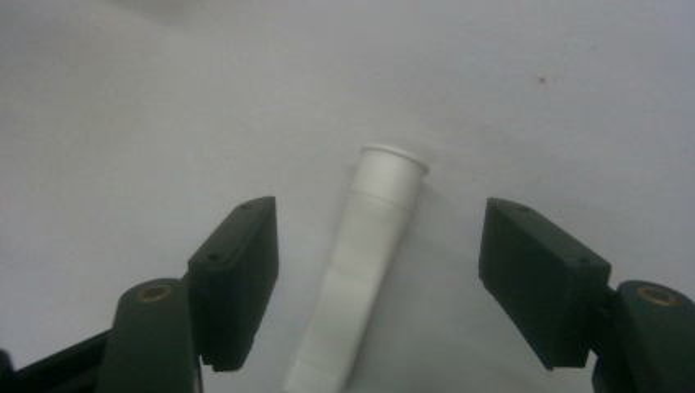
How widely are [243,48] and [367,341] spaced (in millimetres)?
146

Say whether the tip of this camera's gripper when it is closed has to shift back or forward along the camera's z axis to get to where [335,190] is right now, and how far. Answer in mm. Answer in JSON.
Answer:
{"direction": "forward", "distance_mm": 40}

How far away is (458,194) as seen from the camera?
14.6cm

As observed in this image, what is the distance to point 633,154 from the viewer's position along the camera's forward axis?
14.3cm

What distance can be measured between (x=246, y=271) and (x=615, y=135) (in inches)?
6.08

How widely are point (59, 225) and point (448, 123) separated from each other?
18.2cm

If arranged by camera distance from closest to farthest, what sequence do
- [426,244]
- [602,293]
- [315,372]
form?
[602,293] < [315,372] < [426,244]

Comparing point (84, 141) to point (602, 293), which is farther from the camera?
point (84, 141)

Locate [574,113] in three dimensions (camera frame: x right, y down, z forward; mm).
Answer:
(96, -35, 149)

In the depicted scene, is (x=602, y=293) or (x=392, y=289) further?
(x=392, y=289)

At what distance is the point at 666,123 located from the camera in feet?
0.472

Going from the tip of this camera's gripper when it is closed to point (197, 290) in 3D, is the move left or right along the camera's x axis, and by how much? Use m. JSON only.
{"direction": "left", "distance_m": 0.037}

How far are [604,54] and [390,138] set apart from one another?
0.099 metres

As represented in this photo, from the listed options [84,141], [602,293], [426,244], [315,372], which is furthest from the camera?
[84,141]

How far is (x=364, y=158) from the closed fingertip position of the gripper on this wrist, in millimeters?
30

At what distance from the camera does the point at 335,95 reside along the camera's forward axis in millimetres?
163

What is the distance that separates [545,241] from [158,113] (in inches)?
6.73

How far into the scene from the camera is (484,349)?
132mm

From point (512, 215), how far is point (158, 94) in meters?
0.167

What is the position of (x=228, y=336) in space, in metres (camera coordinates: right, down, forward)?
(-0.023, 0.027, 0.069)

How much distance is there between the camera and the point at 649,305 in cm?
6.1

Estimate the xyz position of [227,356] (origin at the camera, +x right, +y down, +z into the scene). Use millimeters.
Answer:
(-24, 32, 70)

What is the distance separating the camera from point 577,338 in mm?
68

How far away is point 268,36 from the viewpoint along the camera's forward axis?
17.4cm

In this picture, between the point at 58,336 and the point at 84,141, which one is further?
the point at 84,141

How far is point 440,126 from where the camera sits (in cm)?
15.4

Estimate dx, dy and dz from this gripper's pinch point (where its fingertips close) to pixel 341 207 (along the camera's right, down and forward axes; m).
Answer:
(-0.011, -0.002, 0.038)
